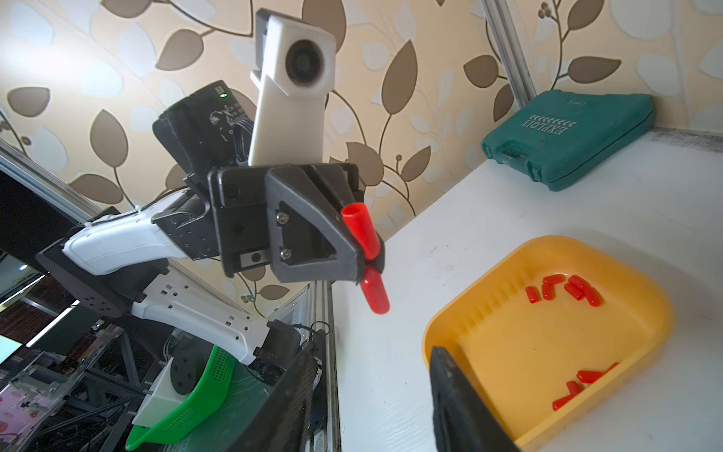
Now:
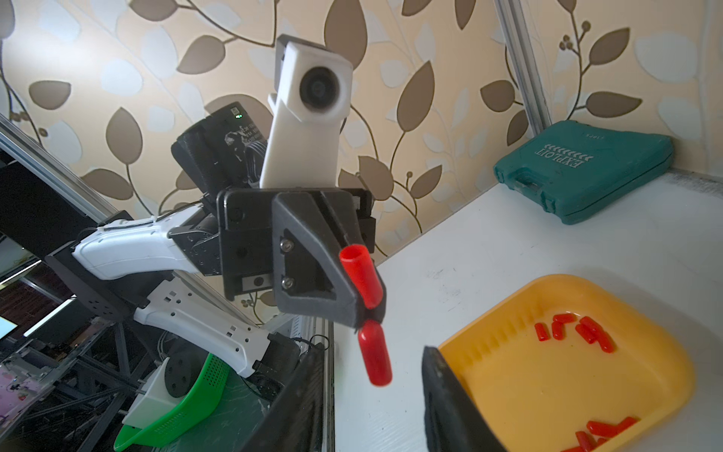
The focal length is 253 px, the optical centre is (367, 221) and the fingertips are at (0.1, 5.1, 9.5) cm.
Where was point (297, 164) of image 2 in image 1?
[286, 139]
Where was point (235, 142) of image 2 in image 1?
[220, 122]
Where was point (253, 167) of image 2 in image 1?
[242, 145]
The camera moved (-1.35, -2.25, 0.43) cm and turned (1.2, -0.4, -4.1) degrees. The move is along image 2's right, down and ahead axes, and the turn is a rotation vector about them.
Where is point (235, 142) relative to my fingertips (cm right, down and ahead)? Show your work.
Match in image 1: (220, 122)
Lens distortion: small
With the camera's turn undone = (220, 122) rotated by (-1.2, 0.4, 4.1) degrees = (231, 118)
Shift in y = 118 − 142 = -24 px
Pixels from centre = 118 − 221 = -103 px
Depth = (focal length × move down − pixels from centre × move ahead) ÷ shift = (253 × (-2.25) − (-103) × 0.43) ÷ (-24) = (-569.25 − (-44.29)) ÷ (-24) = -524.96 ÷ (-24) = 21.9 cm
Right of the camera ≈ -11.5 cm
Down from the camera ≈ -6.4 cm
From the fingertips = (right, down, depth) − fingertips = (-11.5, -6.4, 21.9) − (0.1, 5.1, 9.5) = (-11.6, -11.5, 12.4) cm
Between the fingers? no
